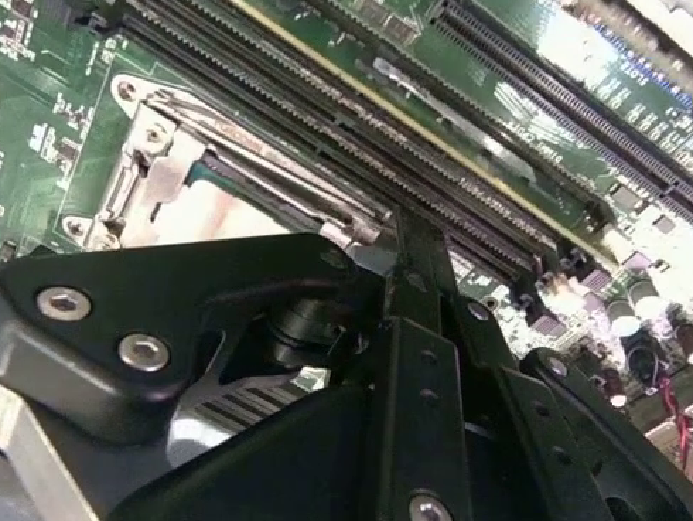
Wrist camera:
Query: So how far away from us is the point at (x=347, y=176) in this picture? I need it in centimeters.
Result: Depth: 16.2 centimeters.
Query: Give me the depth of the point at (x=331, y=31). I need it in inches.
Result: Estimated at 5.6 inches.
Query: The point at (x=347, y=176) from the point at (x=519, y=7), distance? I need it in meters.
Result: That's roughly 0.062 meters.
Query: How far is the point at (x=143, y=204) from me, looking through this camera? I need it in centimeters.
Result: Its depth is about 17.6 centimeters.
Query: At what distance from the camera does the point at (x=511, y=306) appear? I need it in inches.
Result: It's 7.2 inches away.
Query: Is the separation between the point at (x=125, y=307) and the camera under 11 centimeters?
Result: Yes
